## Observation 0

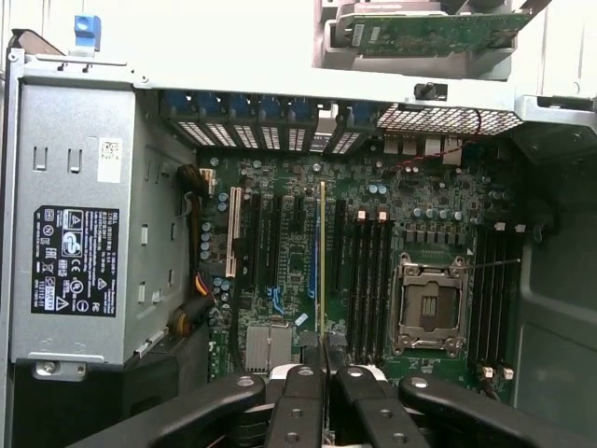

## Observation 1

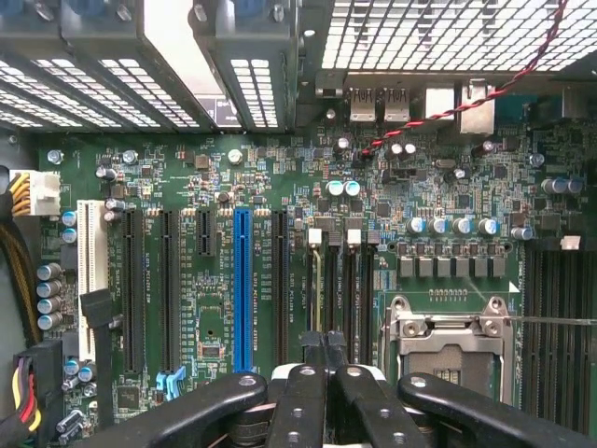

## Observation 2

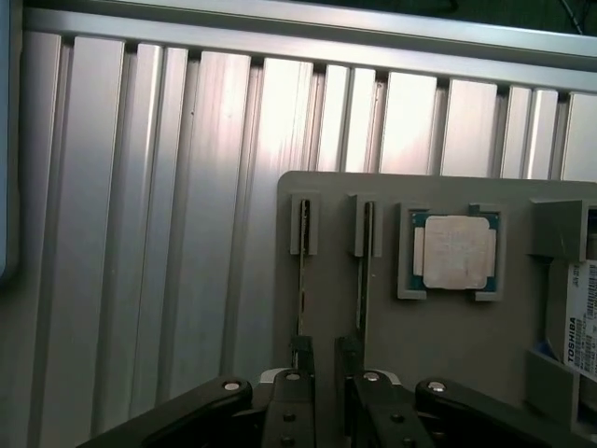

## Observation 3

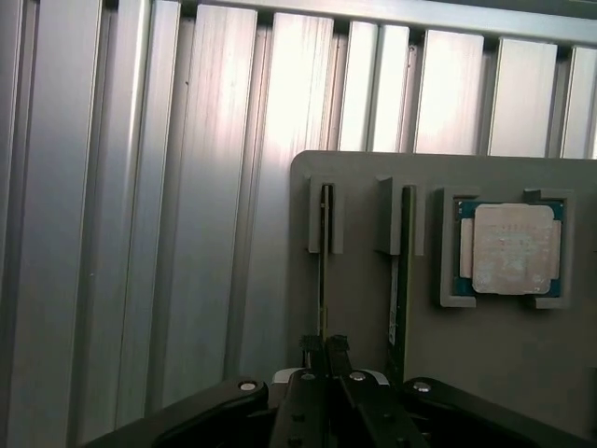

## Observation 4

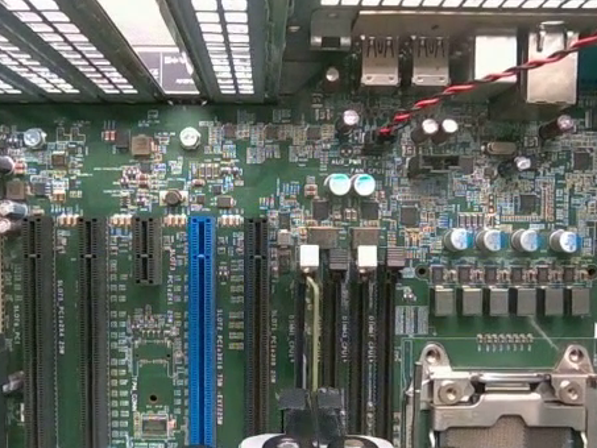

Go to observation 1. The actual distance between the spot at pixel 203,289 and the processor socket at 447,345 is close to fourteen centimetres.
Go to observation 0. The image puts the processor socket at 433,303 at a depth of thirty-six centimetres.
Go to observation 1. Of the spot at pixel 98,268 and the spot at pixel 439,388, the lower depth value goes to the spot at pixel 439,388.
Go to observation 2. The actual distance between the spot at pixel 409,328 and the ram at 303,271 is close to eight centimetres.
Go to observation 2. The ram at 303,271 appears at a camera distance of twenty-one centimetres.
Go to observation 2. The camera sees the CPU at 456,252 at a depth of twenty-one centimetres.
